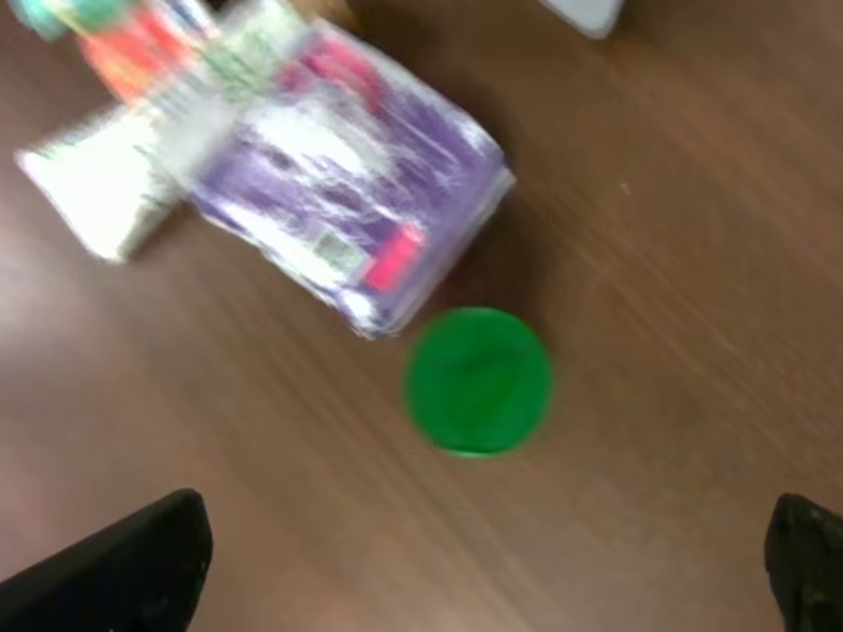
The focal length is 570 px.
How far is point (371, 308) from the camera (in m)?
0.289
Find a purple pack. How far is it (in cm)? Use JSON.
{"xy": [355, 178], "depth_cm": 28.6}
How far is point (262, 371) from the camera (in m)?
0.337
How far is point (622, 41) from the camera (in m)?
0.353
